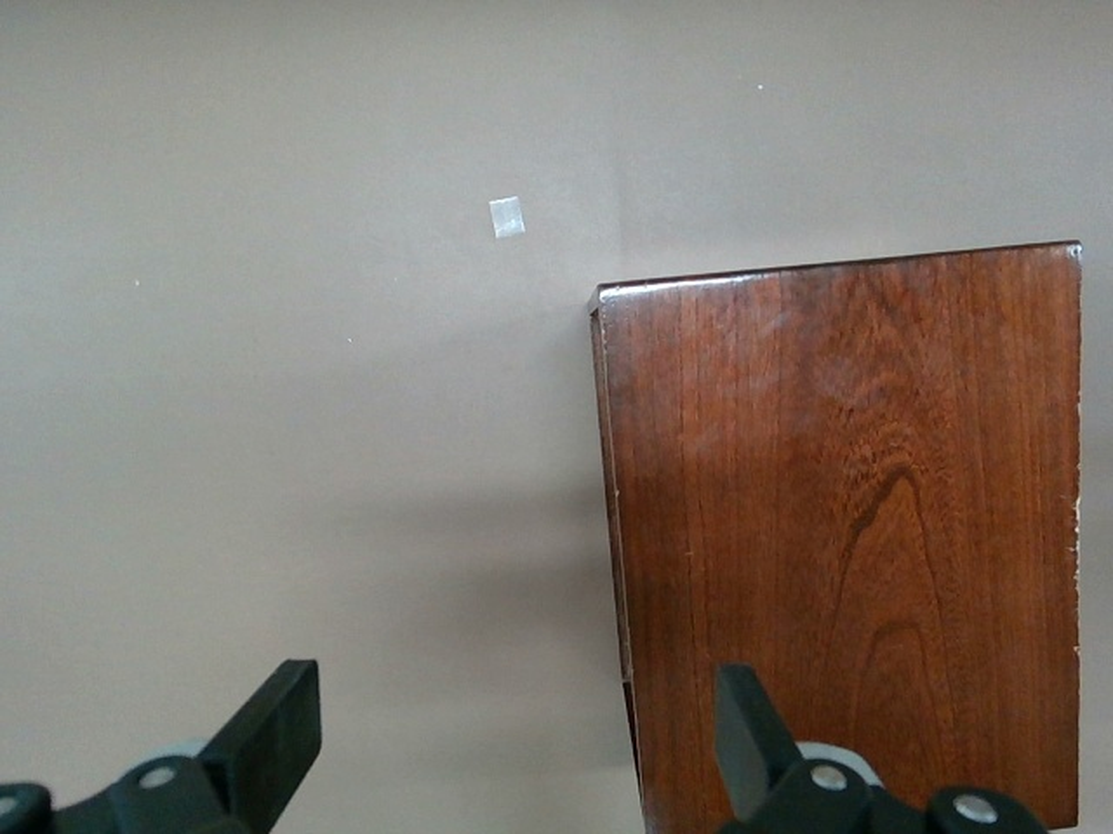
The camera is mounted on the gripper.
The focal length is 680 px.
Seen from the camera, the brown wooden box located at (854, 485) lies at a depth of 36.5 centimeters.
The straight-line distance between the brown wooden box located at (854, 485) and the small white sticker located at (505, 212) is 34.3 centimeters.
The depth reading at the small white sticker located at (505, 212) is 54.7 centimeters.
